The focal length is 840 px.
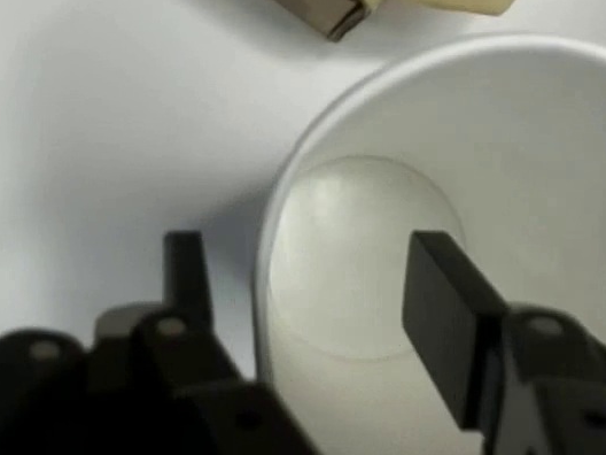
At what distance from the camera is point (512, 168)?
0.214 metres

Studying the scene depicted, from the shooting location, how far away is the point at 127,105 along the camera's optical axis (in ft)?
0.822

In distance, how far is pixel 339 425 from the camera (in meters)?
0.225

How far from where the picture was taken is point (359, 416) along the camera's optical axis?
23.3 centimetres

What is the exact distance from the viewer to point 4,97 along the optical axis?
24.3 cm

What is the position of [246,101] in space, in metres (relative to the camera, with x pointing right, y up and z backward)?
(-0.018, 0.038, -0.257)

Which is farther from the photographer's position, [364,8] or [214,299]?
[214,299]

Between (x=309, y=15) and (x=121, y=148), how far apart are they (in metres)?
0.068

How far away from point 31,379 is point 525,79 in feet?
0.364

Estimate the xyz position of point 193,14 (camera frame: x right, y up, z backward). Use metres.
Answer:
(-0.033, 0.065, -0.253)

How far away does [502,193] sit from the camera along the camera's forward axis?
227mm

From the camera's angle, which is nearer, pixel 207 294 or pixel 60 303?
pixel 207 294

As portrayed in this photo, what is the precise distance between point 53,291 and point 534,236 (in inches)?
5.34

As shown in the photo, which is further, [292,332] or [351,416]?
[292,332]

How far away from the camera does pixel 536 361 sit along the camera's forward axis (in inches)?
4.87

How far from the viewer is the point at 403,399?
0.245 metres

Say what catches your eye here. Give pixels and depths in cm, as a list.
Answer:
- cup (601,154): 18.4 cm

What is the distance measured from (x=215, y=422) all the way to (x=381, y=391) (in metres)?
0.158
